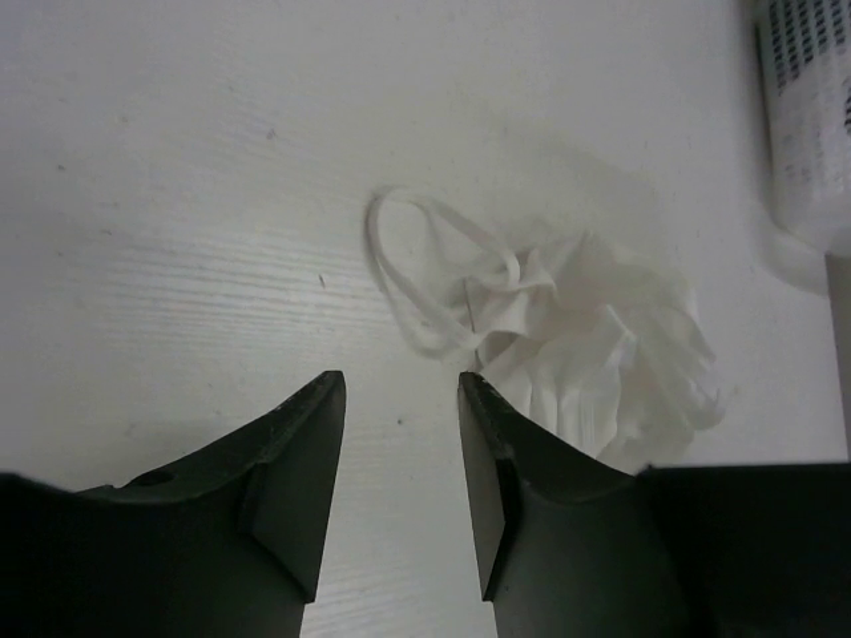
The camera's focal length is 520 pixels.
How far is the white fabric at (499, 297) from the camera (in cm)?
25.1
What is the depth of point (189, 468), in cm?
8.0
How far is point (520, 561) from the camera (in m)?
0.070
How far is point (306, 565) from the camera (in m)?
0.107
